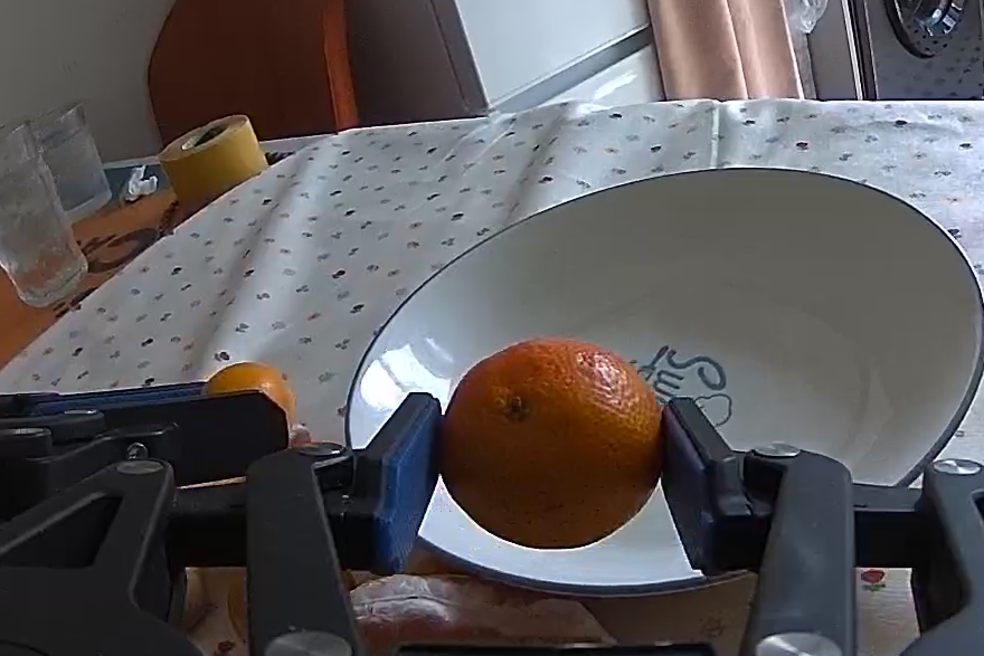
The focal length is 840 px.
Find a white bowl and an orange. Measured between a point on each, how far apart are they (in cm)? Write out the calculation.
White bowl: pixel (806, 304), depth ≈ 28.6 cm
Orange: pixel (551, 425), depth ≈ 12.4 cm
Offset in the image plane ≈ 9.0 cm
Depth offset = 28.6 - 12.4 = 16.2 cm
Distance = √(offset in the image plane² + depth offset²) = √(9.0² + 16.2²) = 18.5 cm
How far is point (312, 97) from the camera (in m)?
1.114
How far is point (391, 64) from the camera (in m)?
1.176
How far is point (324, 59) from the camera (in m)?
1.086
